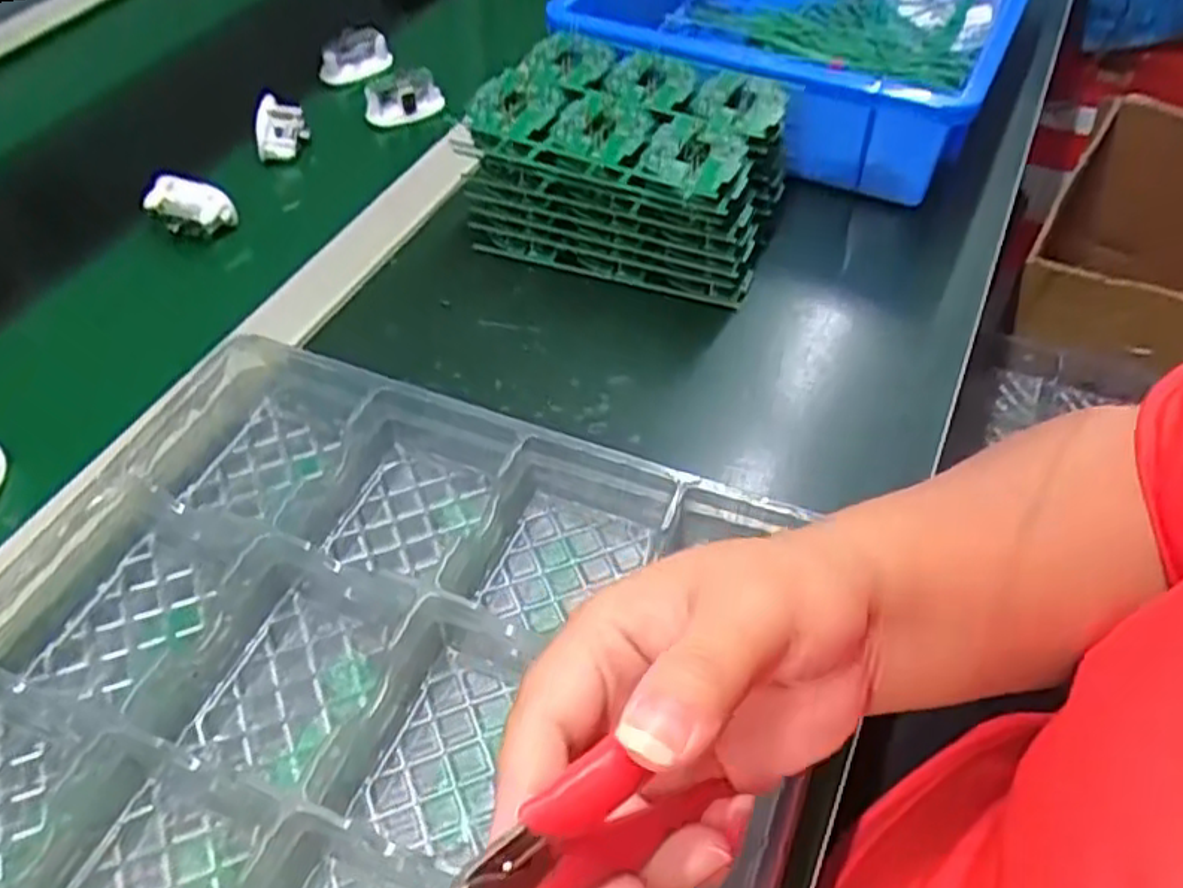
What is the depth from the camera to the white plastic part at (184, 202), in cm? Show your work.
Opposite edges: (142, 200), (238, 220)
Physical size across the view ≈ 6.3 cm
Size in the image = √((238 − 142)² + (220 − 200)²) = 98 px
Focal length ≈ 870 px
Distance = focal length × physical size ÷ size in the image = 870 × 6.3 ÷ 98 = 55.9 cm
